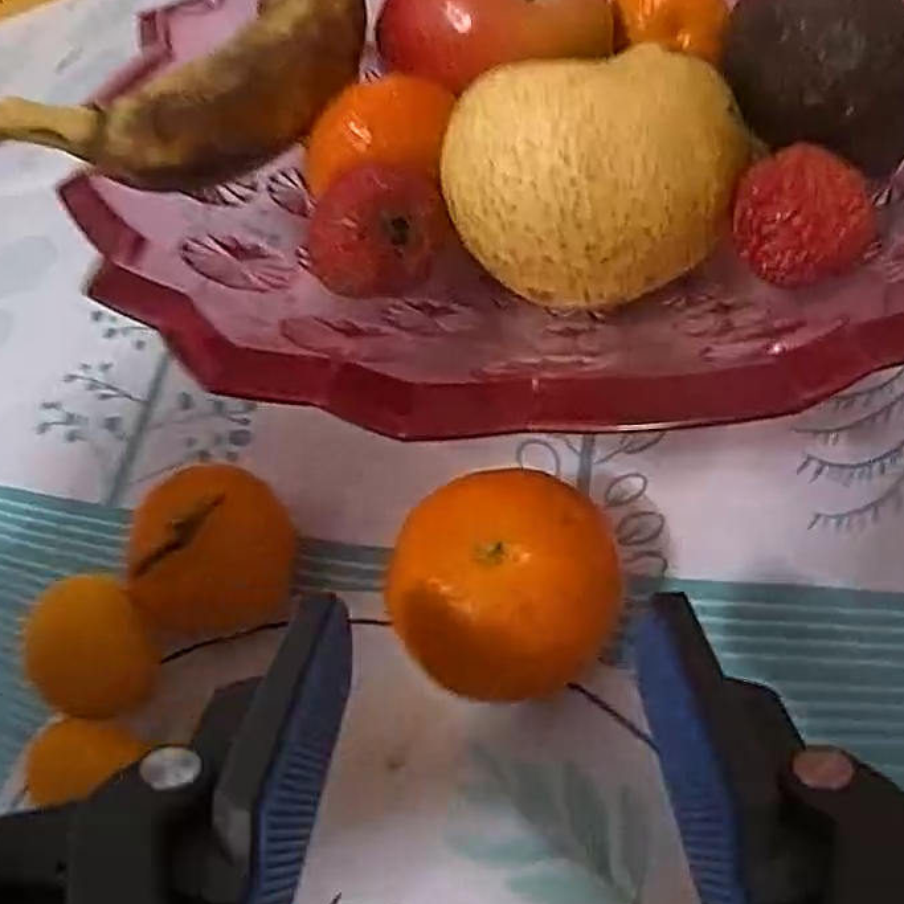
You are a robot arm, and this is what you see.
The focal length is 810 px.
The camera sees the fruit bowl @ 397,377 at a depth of 12.4 cm.
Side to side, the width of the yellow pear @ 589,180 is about 6.8 cm.
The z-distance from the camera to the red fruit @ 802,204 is 15.6 cm.
